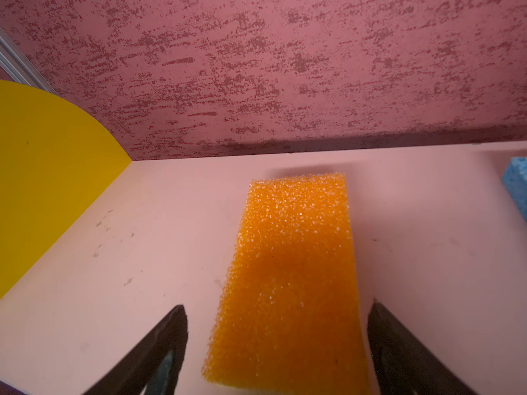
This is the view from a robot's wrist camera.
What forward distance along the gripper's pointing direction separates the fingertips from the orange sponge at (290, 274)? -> about 2.4 cm
